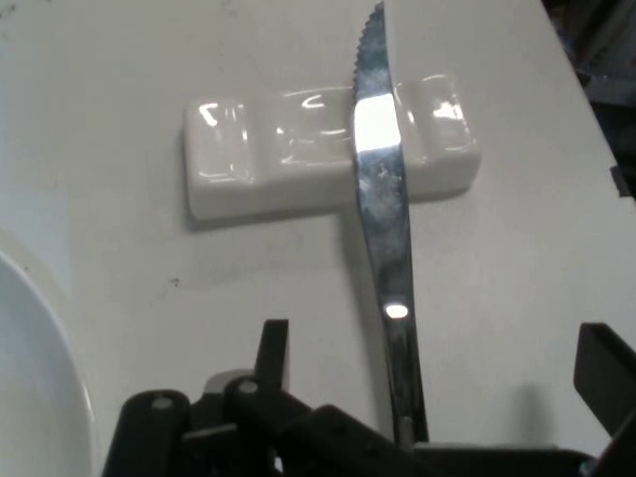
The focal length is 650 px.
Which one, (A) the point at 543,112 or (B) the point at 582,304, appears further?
(A) the point at 543,112

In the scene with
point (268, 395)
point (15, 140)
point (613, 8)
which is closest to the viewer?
point (268, 395)

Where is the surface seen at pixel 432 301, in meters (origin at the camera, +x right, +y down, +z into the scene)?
(0.040, 0.022, 0.230)

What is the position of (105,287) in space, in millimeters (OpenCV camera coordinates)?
(-73, 17, 224)

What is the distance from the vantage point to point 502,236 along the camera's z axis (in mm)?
241

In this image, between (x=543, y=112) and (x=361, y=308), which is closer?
(x=361, y=308)

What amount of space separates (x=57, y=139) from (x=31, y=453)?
116 mm

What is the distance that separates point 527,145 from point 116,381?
0.174 metres

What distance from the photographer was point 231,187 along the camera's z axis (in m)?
0.221

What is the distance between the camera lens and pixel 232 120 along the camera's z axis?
229mm

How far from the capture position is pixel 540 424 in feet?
0.708

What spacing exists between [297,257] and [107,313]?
67 mm

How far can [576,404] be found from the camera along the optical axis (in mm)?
219

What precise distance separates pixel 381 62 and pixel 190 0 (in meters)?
0.094

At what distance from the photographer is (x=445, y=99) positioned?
23.7 centimetres

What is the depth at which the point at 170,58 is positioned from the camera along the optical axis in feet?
0.865

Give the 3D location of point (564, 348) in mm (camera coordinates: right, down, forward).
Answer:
(84, 37, 226)

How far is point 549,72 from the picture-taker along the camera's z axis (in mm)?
271

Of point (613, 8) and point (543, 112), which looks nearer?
point (543, 112)

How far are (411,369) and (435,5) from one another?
15.9 centimetres

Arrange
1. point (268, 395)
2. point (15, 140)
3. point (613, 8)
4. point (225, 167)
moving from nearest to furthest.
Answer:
point (268, 395)
point (225, 167)
point (15, 140)
point (613, 8)

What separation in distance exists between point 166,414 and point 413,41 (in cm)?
20.5

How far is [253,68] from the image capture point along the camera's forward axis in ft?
0.866
